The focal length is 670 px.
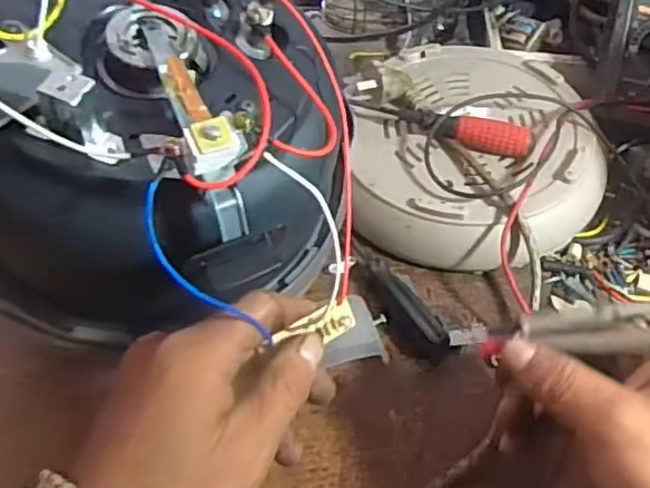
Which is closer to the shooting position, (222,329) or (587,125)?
(222,329)

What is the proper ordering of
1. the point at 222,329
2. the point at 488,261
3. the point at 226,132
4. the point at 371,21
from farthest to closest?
1. the point at 371,21
2. the point at 488,261
3. the point at 222,329
4. the point at 226,132

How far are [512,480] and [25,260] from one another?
0.267 metres

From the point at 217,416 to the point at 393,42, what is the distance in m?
0.470

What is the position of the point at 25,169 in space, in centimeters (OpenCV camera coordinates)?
(-12.3, -3.5, 30.8)

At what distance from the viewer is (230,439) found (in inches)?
11.98

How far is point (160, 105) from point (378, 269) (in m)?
0.187

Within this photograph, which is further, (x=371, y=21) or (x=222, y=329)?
(x=371, y=21)

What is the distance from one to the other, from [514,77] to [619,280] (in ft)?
0.611

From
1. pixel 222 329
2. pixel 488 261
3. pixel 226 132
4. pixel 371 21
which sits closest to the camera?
pixel 226 132

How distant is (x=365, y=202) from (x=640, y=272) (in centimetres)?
20.5

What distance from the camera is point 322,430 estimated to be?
399mm

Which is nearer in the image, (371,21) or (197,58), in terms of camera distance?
(197,58)

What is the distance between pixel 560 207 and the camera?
18.07 inches

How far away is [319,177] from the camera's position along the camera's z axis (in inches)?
13.92

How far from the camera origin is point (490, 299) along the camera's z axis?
0.454m

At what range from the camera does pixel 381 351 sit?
0.422 meters

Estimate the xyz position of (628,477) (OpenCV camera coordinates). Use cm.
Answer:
(12.2, 9.1, 26.7)

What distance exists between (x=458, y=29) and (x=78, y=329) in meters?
0.446

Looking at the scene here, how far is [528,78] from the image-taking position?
52.3 centimetres

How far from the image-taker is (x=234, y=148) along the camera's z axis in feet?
0.943

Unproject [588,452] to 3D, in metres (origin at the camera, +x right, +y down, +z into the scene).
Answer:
(0.112, 0.086, 0.284)

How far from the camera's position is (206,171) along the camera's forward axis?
292 mm
